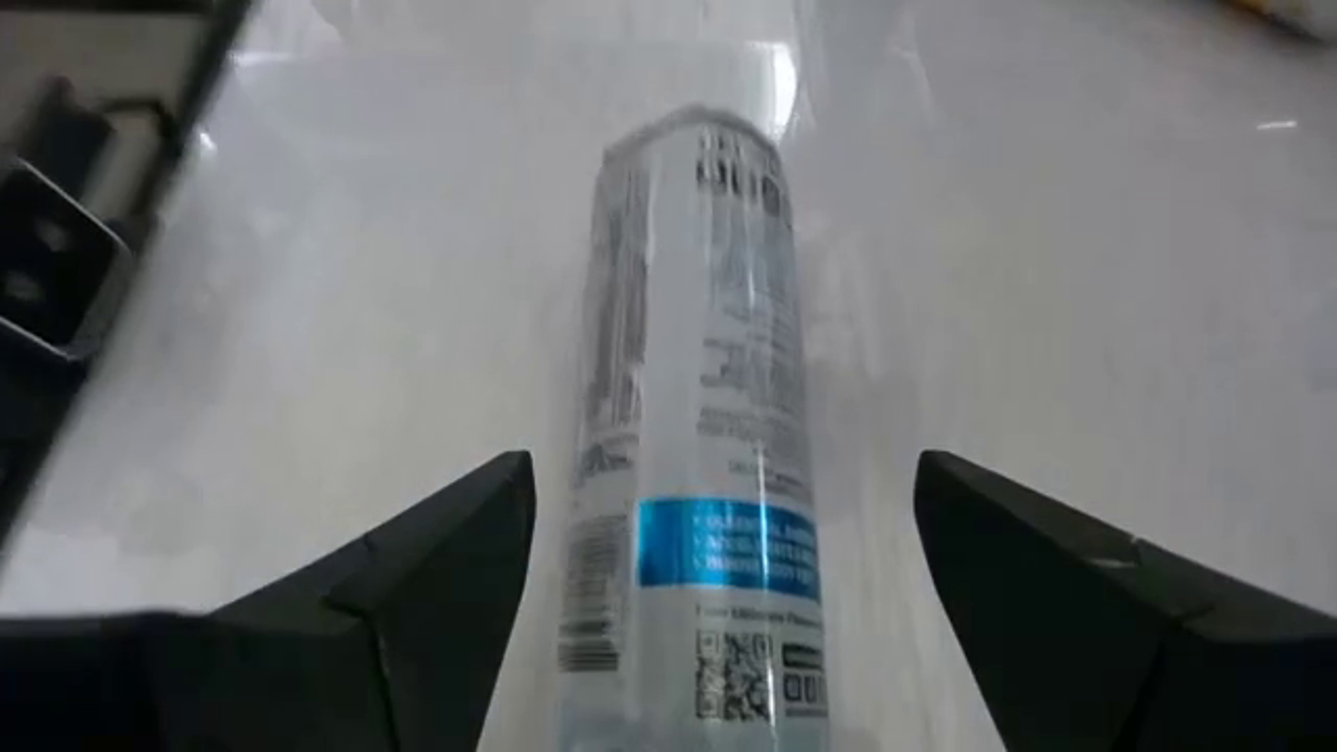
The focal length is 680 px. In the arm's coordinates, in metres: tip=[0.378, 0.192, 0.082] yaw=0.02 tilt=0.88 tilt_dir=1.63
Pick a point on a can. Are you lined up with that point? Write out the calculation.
Can: pixel (690, 636)
Where the gripper would land if lowered vertically: (725, 526)
Error right in the image ≈ -0.007 m
Error up in the image ≈ -0.020 m
Image right, in the arm's axes = (cos(yaw), sin(yaw)) = (cos(0.02), sin(0.02)) = (1.000, 0.020)
Image up, in the arm's axes = (-sin(yaw), cos(yaw)) = (-0.020, 1.000)
Move = error right × image right + error up × image up = -0.007 × (1.000, 0.020) + (-0.020) × (-0.020, 1.000) = (-0.007, -0.020) m
Goal = tip + move = (0.378, 0.192) + (-0.007, -0.020) = (0.371, 0.172) m
Length of the move = √((-0.007)² + (-0.020)²) = 0.021 m
Lined up (within 0.02 m)? 0.021 ≥ 0.02, so no
